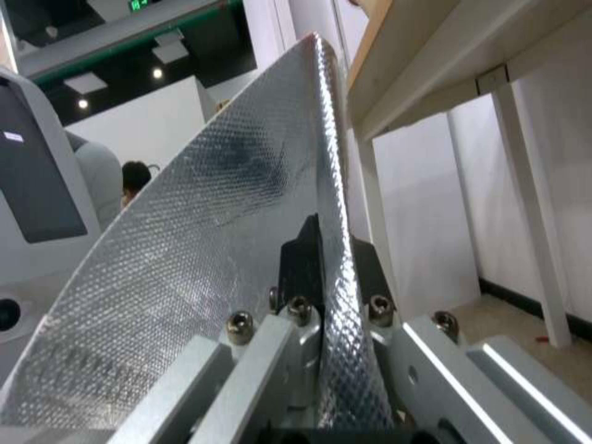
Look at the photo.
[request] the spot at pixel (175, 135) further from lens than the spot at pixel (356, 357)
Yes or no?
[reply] Yes
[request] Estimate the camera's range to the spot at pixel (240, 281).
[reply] I'd estimate 0.16 m.
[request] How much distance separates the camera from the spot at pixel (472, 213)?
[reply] Approximately 1.36 m.
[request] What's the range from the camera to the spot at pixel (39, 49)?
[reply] Somewhere near 3.65 m.
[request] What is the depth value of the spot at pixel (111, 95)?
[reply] That's 5.03 m.
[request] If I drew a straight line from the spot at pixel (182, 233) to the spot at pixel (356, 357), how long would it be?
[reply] Roughly 0.10 m.
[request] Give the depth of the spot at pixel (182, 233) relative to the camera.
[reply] I'd estimate 0.15 m.
